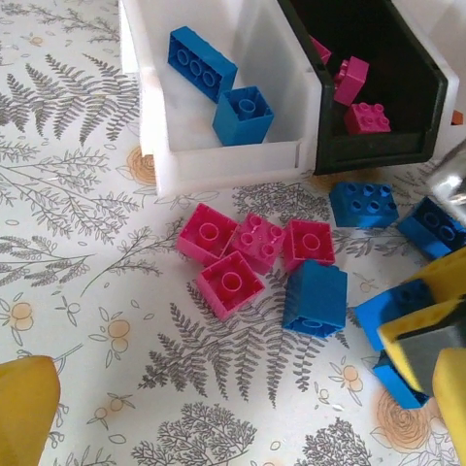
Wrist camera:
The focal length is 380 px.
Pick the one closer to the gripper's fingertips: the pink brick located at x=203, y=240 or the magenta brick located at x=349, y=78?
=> the pink brick
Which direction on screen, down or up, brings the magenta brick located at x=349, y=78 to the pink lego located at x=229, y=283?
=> down
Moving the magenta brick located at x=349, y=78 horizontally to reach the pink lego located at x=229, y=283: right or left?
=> left
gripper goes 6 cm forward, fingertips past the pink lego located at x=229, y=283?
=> no
